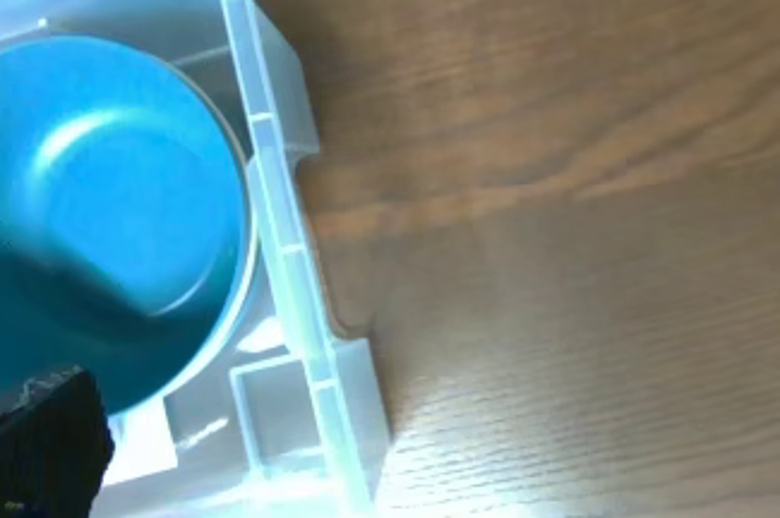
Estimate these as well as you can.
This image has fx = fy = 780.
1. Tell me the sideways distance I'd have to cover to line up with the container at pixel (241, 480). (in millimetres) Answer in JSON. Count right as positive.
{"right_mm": -121}
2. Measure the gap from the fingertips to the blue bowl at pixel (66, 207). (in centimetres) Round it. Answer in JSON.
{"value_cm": 36}
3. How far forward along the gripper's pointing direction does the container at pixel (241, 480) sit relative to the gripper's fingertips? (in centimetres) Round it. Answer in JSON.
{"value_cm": 23}
